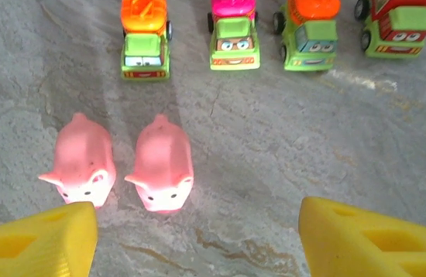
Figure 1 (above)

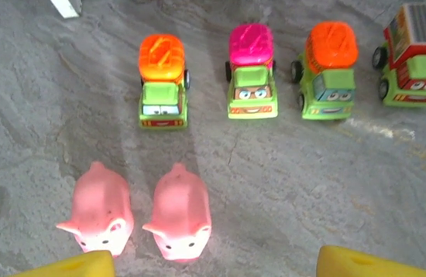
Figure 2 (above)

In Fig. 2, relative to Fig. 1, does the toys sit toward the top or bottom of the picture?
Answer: Bottom.
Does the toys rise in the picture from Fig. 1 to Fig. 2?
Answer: No.
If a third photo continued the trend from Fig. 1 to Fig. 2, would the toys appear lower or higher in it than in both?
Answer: Lower.
